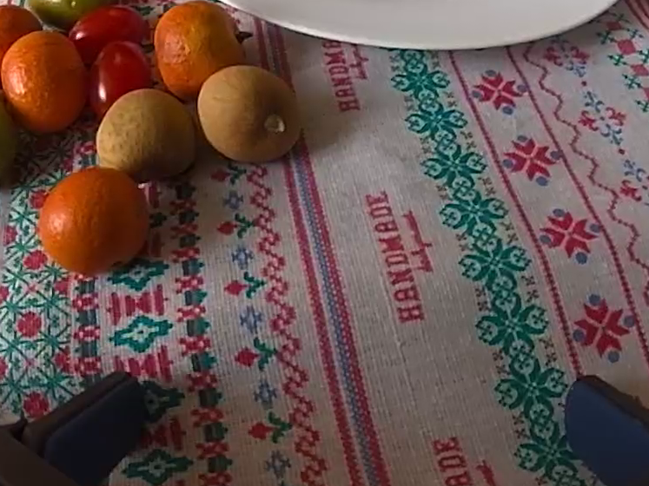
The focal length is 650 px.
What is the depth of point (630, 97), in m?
0.208
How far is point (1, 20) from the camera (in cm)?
18.8
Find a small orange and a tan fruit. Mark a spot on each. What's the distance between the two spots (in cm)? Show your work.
Small orange: pixel (95, 219), depth ≈ 15.1 cm
Tan fruit: pixel (249, 113), depth ≈ 16.9 cm
Gap across the image ≈ 4.6 cm
Depth gap = 16.9 − 15.1 = 1.8 cm
Straight-line distance = √(gap across the image² + depth gap²) = √(4.6² + 1.8²) = 4.9 cm
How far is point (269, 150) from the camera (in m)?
0.179
